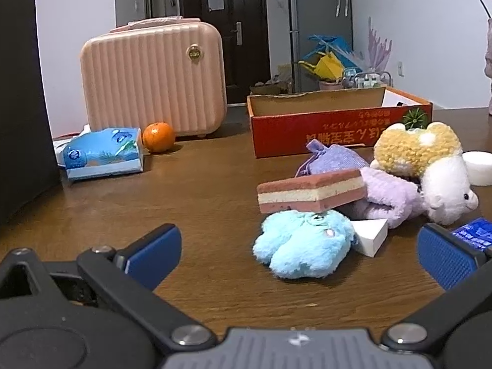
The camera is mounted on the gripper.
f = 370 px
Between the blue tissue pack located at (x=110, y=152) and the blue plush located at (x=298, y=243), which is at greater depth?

the blue tissue pack

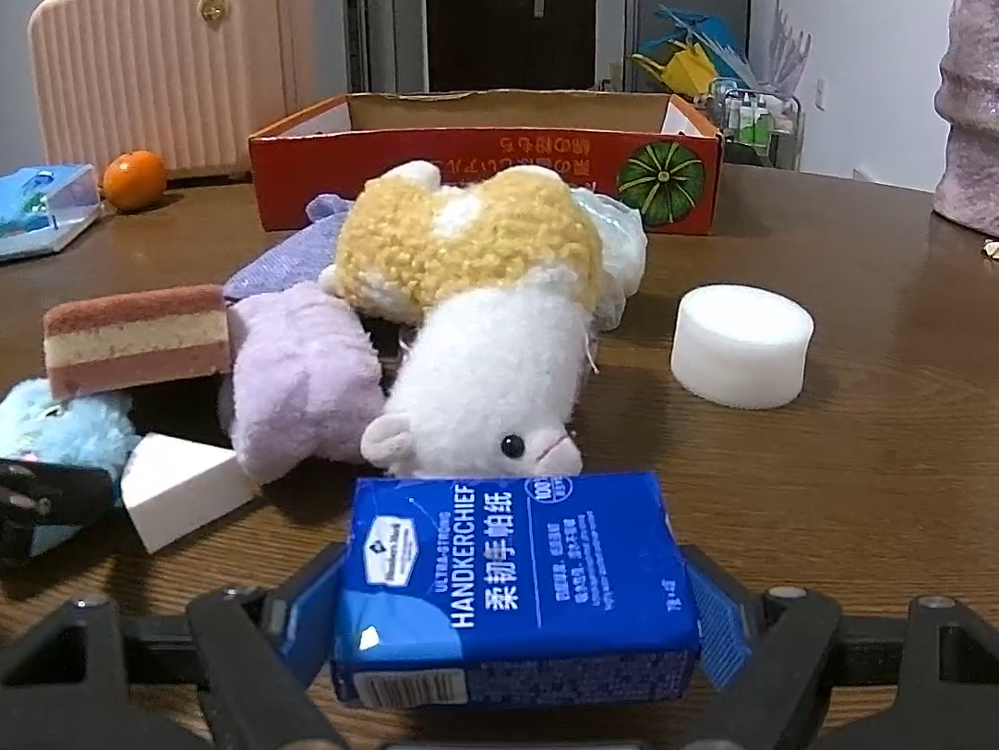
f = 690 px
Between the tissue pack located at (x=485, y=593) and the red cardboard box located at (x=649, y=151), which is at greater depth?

the red cardboard box

